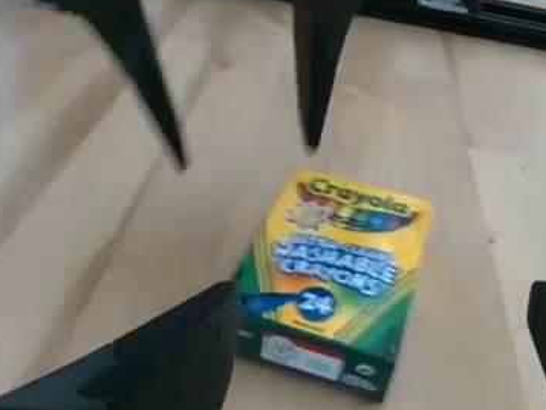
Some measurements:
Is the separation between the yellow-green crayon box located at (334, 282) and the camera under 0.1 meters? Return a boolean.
False
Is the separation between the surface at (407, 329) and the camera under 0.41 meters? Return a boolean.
True
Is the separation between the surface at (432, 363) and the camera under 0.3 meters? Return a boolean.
True
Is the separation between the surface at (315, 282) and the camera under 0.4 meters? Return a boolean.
True
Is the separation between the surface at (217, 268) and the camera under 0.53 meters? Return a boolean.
True
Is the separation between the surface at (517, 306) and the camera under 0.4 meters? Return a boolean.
True
